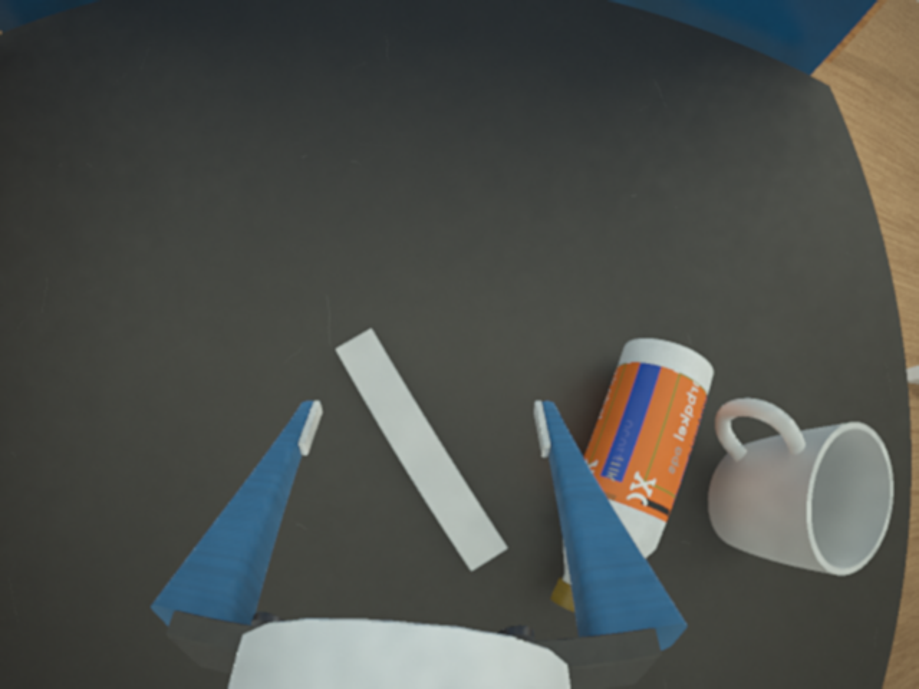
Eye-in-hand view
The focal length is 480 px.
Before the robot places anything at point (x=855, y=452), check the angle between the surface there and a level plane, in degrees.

90

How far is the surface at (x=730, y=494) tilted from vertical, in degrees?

4

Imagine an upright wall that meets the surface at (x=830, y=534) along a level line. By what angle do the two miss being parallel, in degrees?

1

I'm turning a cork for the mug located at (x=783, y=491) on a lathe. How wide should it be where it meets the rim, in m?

0.078

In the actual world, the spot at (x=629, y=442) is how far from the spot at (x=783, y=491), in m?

0.093

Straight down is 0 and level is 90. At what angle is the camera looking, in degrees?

15

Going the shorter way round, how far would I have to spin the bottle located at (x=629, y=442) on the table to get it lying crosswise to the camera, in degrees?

66

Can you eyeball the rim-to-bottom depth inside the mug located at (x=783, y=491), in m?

0.097

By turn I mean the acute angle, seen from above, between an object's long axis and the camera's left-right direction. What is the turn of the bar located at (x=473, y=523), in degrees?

58

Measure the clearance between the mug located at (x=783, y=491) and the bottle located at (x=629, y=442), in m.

0.011

